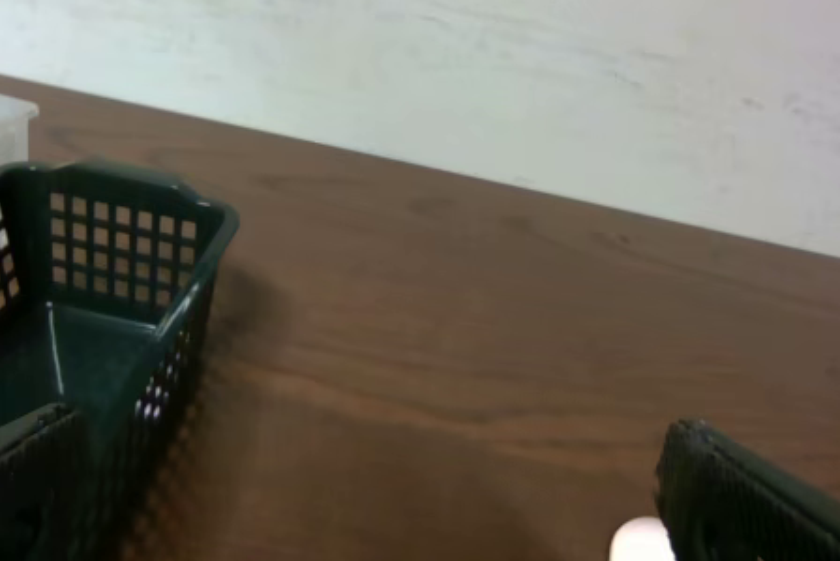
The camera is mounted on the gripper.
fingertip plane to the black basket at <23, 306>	22.3 cm
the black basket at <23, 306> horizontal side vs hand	left
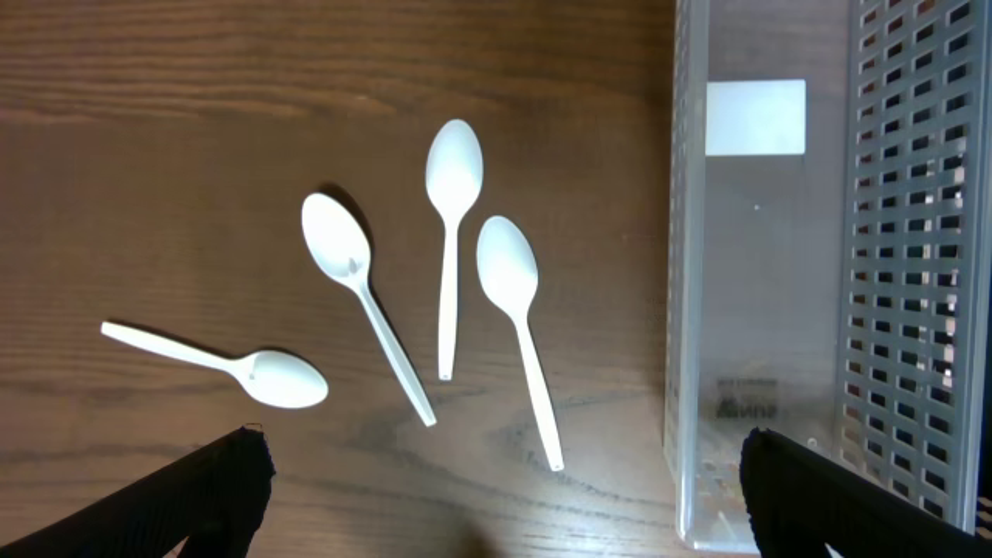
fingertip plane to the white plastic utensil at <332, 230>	23.4 cm
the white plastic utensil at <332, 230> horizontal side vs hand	left
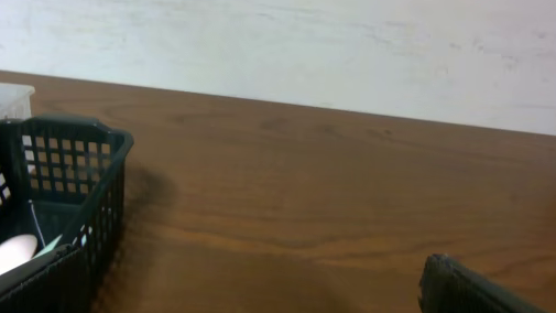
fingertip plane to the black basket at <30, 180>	22.2 cm
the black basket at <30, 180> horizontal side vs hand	left
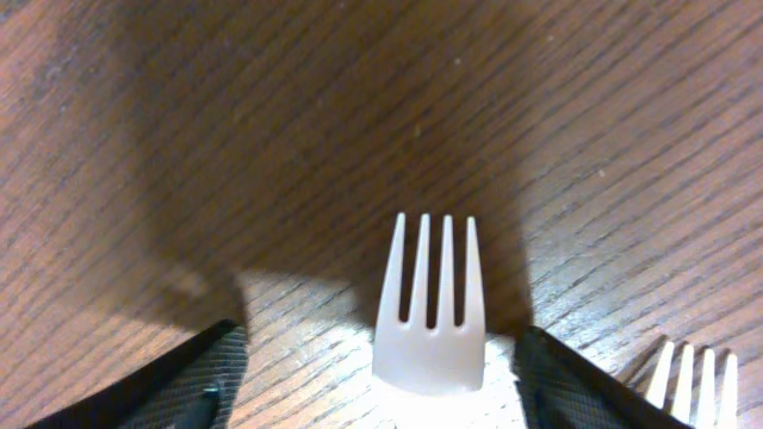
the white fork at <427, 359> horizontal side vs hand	right
